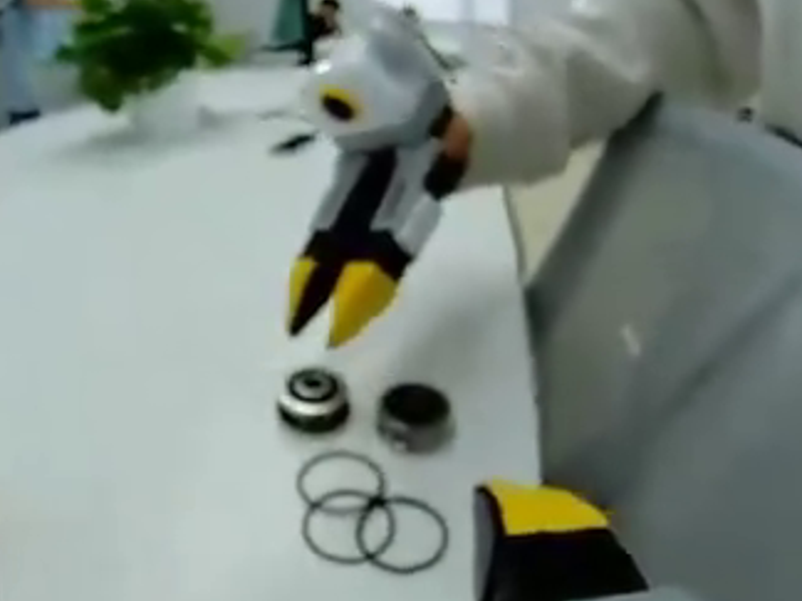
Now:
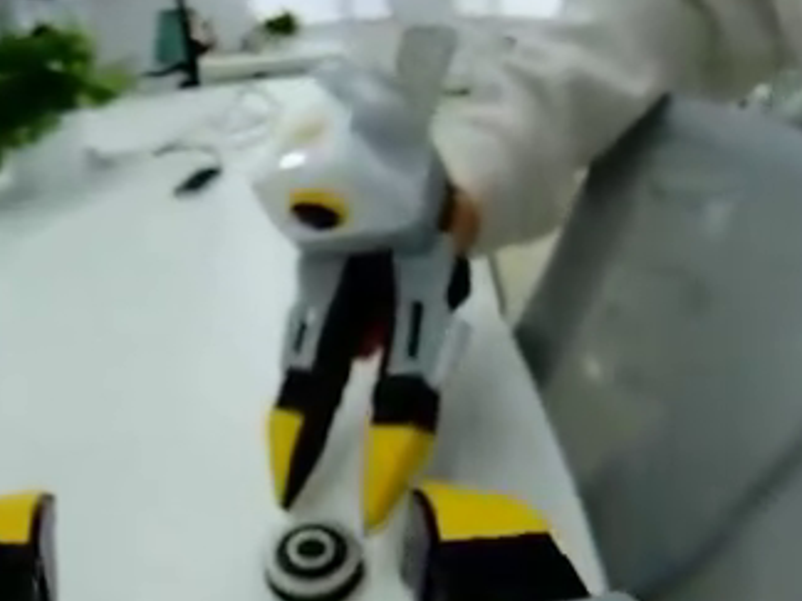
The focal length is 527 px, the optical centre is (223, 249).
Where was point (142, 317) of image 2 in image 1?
[225, 234]
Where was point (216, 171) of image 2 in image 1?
[312, 137]
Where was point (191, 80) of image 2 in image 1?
[307, 59]
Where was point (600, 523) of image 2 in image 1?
[562, 448]
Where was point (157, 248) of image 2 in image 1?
[248, 188]
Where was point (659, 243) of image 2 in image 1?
[643, 218]
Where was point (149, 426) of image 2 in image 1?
[214, 303]
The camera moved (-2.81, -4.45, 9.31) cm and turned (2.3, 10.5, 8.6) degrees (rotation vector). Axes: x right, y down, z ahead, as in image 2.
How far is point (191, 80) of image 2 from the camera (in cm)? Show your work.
In image 1: (307, 59)
Lens distortion: too large to triangulate
Depth by eye: about 217.0 cm
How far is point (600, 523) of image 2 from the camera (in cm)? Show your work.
In image 1: (562, 448)
Lens distortion: too large to triangulate
Depth by eye: about 20.9 cm
